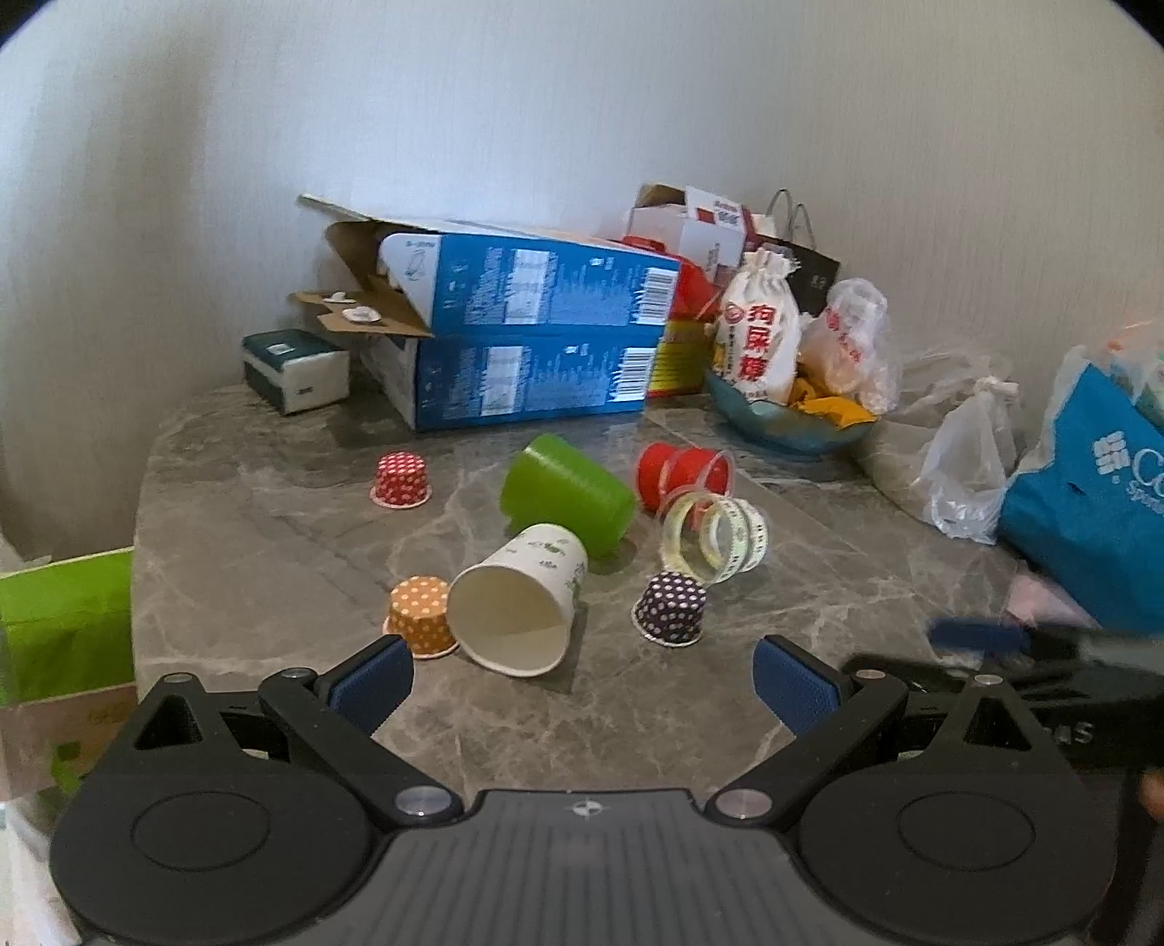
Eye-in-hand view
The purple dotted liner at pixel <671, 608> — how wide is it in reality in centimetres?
4.5 centimeters
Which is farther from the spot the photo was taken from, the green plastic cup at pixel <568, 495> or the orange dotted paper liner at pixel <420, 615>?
the green plastic cup
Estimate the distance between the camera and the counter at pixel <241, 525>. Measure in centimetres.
36.9 centimeters
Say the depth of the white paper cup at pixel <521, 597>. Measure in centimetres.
28.2 centimeters
